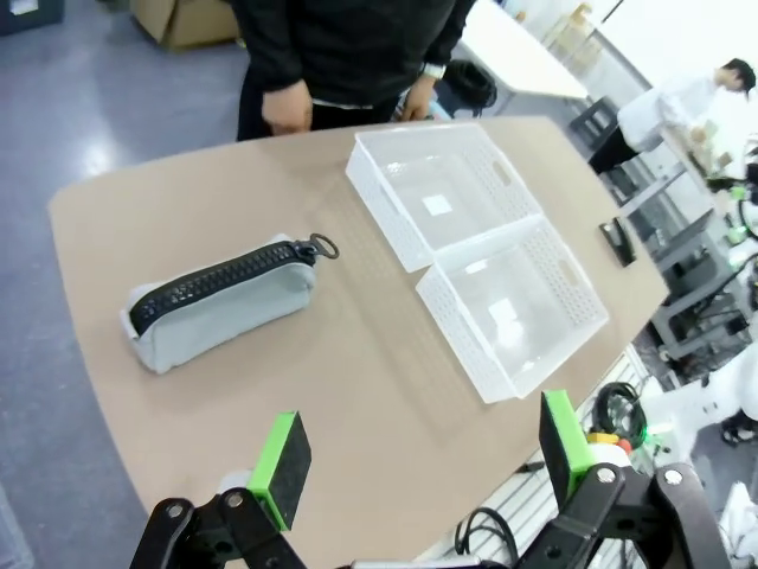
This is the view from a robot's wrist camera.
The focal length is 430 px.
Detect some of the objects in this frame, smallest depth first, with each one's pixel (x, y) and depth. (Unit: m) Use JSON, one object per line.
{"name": "gray pencil case", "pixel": [168, 324], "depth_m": 0.380}
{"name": "white plastic basket", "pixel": [513, 304], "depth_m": 0.673}
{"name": "white plastic basket", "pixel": [430, 190], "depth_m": 0.710}
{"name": "wristwatch", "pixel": [436, 71], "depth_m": 0.896}
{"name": "black stapler", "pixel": [616, 234], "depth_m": 0.915}
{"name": "white table", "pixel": [492, 38], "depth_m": 1.277}
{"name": "cardboard box", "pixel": [172, 24], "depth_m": 1.707}
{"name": "gray chair", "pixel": [689, 240], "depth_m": 1.963}
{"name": "gray chair", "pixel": [624, 187], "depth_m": 3.024}
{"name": "gray chair", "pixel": [593, 125], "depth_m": 3.330}

